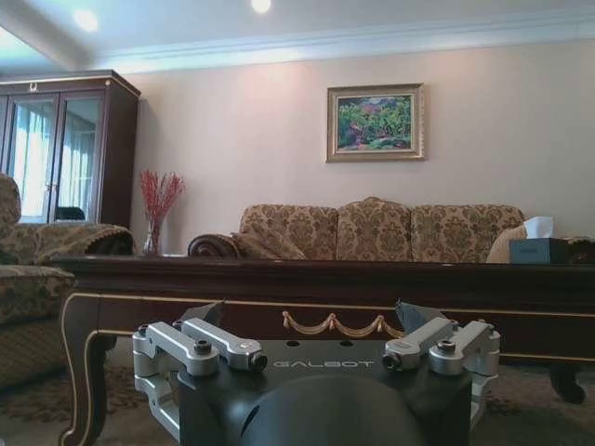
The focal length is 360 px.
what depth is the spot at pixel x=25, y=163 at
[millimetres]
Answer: 3158 millimetres
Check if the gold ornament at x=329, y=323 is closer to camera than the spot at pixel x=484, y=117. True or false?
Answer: True
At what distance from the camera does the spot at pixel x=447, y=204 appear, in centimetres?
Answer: 284.6 centimetres
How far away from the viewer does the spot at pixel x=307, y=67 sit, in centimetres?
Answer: 318.2 centimetres
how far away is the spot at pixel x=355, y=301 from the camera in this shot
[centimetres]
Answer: 83.5 centimetres
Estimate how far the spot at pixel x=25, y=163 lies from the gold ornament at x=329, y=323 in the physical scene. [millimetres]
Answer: 3437 millimetres
